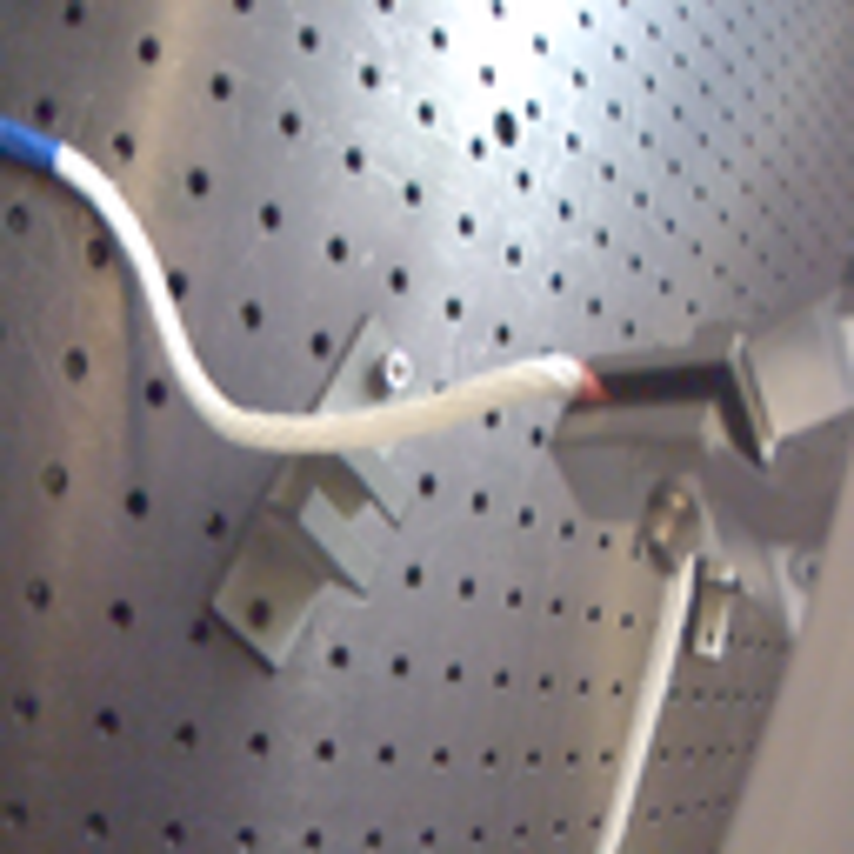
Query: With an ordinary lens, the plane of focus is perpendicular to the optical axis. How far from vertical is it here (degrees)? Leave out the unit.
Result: 54
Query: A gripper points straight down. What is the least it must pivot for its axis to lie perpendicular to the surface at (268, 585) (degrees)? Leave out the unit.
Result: 1
